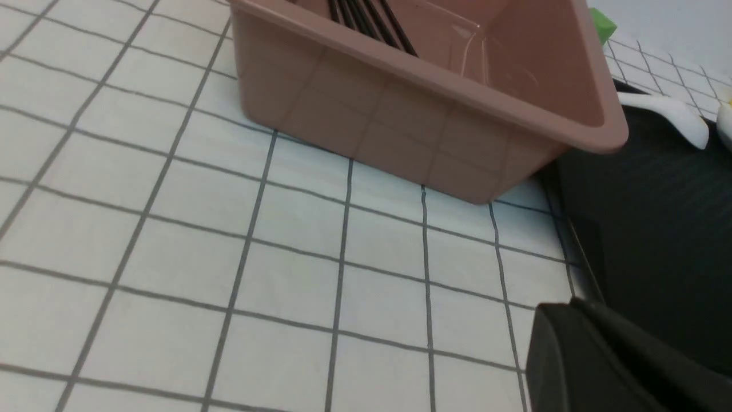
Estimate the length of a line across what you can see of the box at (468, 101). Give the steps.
Real span ~ 21.1 cm
Edge pixels: (241, 101), (618, 101)
Apparent span = 618 - 241 = 377 px
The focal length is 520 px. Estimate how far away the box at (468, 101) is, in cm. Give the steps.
Depth = focal length * real span / apparent span = 520 * 21.1 / 377 = 29.1 cm
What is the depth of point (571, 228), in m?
0.314
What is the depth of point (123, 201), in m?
0.245
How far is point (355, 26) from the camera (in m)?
0.415
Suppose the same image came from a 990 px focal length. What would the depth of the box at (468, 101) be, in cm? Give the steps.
Depth = focal length * real span / apparent span = 990 * 21.1 / 377 = 55.4 cm
